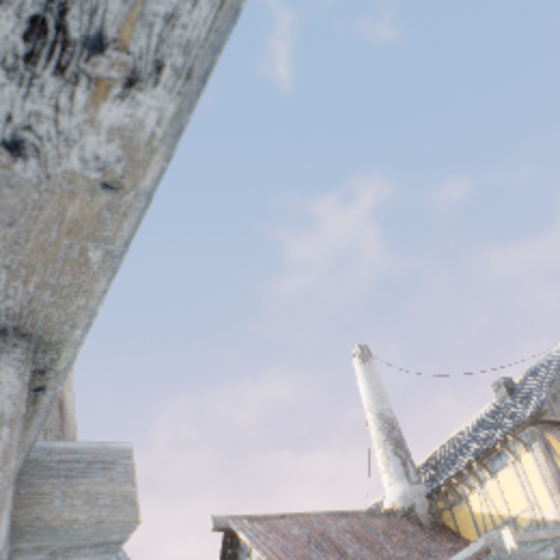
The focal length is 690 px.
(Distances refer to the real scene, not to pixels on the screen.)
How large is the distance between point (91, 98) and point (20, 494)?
37.1 inches

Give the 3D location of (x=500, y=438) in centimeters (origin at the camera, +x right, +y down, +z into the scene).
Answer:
(613, 442, 1799)

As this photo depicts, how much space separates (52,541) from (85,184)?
91 cm

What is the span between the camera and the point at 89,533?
148cm

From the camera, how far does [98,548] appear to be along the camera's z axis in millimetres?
1551

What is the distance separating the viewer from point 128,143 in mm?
844

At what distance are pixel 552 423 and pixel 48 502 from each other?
741 inches

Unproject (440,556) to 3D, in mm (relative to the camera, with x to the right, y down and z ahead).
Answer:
(4351, 7588, 17596)

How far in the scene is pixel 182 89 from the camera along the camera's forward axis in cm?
80

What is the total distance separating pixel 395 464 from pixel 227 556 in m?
6.23

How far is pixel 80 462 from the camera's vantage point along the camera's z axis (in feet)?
5.05

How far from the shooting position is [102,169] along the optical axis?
87 centimetres

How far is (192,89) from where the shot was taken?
803mm

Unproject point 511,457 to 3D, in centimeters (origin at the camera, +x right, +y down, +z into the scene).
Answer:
(649, 501, 1806)

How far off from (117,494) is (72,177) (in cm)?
87

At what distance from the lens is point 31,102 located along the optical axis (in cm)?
79

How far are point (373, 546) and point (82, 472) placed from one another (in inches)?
708

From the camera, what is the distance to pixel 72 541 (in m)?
1.49
